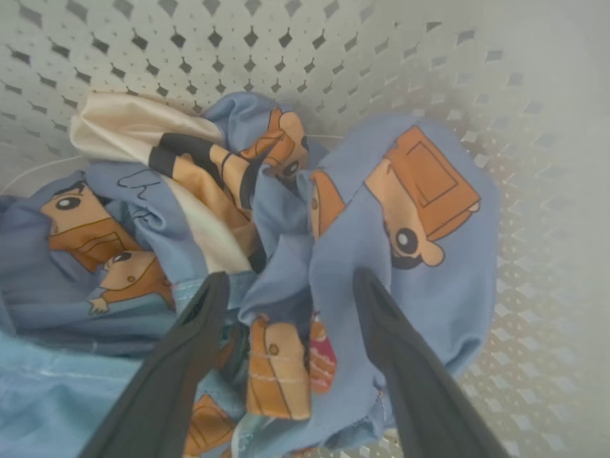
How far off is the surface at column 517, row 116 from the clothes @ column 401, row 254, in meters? 0.064m
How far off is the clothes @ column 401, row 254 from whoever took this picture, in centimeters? 10.0cm
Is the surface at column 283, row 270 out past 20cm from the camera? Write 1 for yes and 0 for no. 0
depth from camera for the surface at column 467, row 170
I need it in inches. 4.3in
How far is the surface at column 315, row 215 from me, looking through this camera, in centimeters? 9.8cm
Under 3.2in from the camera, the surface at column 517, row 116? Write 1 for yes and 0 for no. 0
